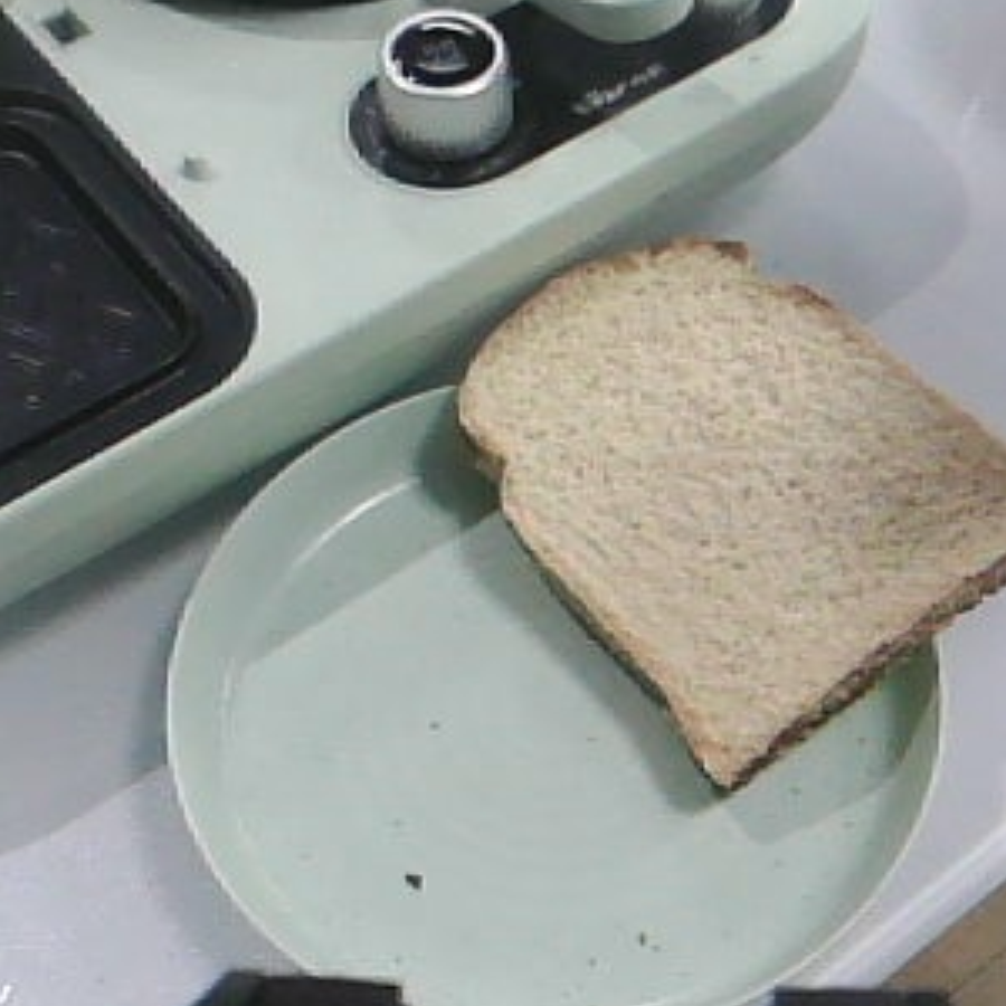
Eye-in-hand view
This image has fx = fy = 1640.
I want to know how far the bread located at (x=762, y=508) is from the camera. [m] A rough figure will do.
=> 0.41
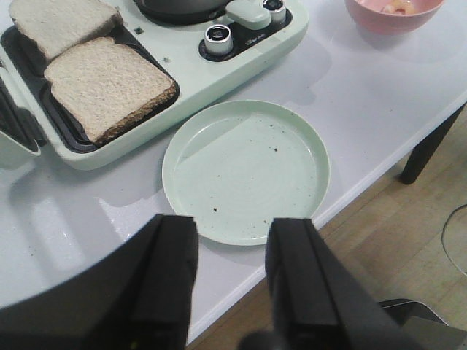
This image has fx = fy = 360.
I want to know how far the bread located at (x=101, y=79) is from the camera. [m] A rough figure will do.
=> 0.40
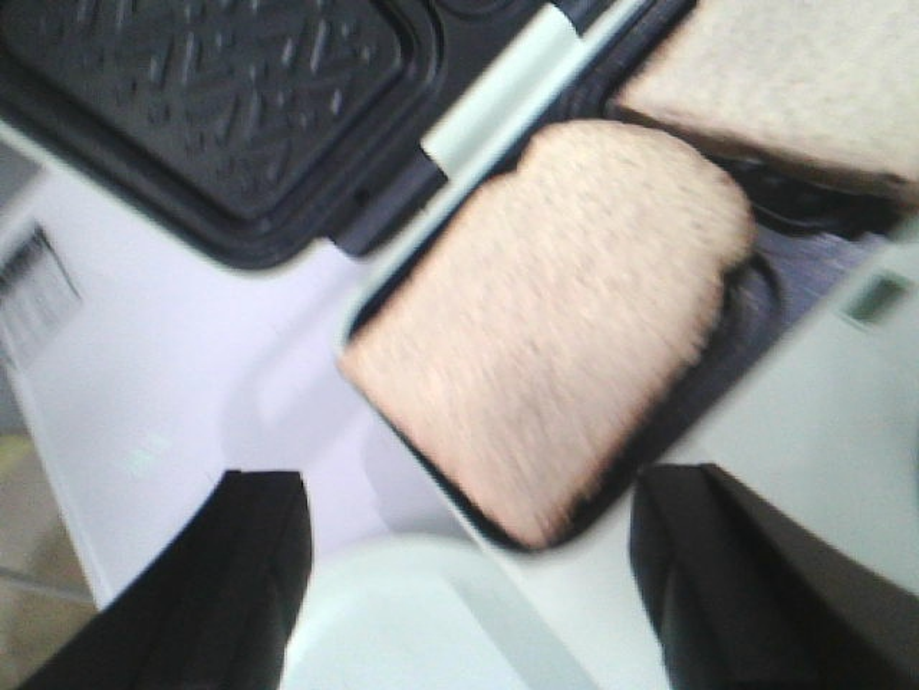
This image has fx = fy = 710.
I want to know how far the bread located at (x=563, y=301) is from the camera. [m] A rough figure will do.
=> 0.23
